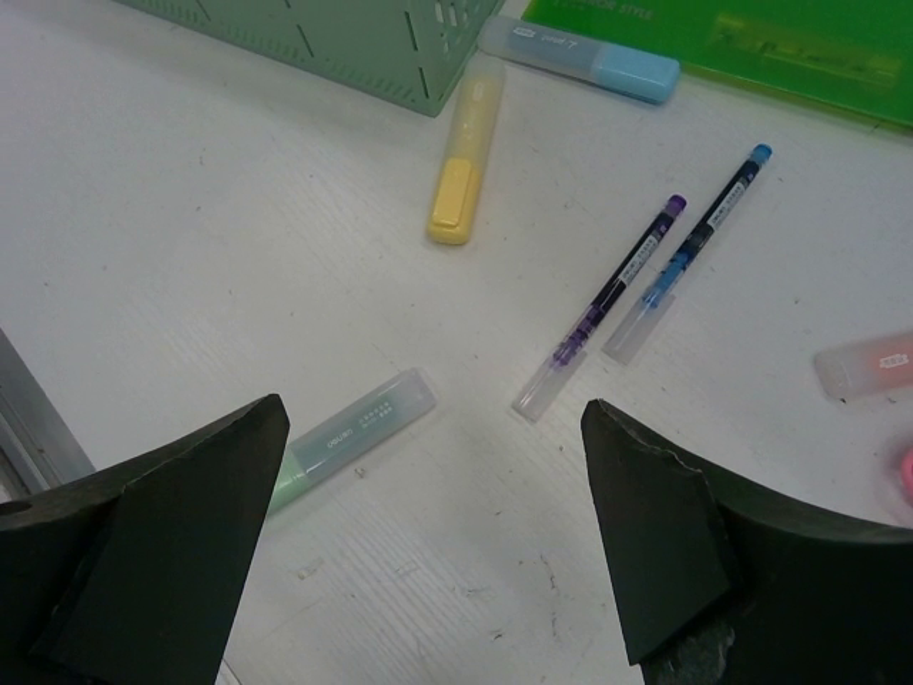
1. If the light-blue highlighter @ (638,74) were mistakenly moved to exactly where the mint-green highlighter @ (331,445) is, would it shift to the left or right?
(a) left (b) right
a
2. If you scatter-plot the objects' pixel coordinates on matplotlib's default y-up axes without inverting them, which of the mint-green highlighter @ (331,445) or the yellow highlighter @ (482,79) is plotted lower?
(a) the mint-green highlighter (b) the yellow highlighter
b
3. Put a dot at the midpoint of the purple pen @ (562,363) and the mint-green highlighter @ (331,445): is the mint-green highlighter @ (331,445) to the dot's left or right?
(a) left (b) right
a
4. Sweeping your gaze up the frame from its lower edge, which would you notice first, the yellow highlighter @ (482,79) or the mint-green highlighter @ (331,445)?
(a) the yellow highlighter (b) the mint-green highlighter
b
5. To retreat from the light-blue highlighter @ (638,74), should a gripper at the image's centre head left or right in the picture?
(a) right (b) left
b
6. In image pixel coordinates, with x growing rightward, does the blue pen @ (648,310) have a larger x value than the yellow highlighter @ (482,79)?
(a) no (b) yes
b
